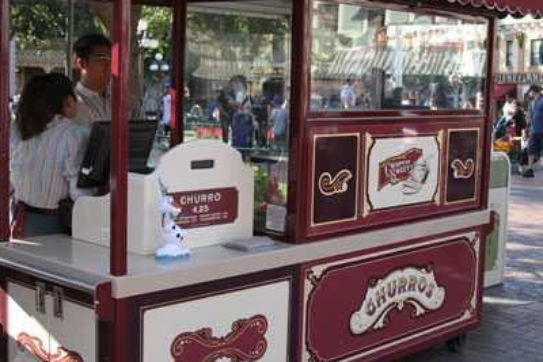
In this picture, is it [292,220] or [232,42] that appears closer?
[292,220]

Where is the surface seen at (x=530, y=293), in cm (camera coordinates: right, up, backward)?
(248, -108, -709)

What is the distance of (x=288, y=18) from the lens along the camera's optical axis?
420 cm

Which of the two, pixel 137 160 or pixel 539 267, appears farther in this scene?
pixel 539 267

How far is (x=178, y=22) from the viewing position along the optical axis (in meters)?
5.13

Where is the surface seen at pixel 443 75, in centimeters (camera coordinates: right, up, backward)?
(120, 74, -514)

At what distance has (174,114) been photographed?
5.45m

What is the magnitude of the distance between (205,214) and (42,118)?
111 cm

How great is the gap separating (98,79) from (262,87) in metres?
1.15

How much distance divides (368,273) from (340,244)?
369 millimetres

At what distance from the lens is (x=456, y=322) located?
17.8ft

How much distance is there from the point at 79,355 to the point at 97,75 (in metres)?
1.99

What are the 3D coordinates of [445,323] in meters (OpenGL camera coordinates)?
(1.25, -1.02, -5.32)

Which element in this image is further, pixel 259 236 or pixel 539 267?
pixel 539 267

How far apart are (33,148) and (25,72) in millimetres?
37811

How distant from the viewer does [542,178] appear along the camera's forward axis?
15.8m

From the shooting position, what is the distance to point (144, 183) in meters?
3.71

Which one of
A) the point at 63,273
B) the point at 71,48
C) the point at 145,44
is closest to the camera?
the point at 63,273

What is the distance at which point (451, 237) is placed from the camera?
525cm

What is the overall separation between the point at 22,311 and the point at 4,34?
1.51 metres

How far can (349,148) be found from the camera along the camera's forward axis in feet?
14.5

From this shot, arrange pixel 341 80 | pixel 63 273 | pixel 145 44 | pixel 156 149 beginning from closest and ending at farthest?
pixel 63 273, pixel 341 80, pixel 156 149, pixel 145 44

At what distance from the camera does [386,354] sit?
15.9 feet
